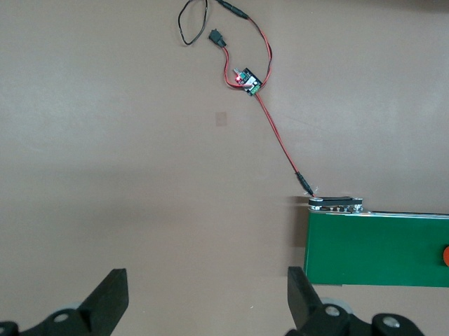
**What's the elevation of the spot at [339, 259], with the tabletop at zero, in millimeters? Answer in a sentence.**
Its height is 69 mm.

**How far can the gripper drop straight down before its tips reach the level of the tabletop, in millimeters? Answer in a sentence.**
I'd estimate 429 mm.

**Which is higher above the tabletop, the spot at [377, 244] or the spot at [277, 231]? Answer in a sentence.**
It's the spot at [377, 244].

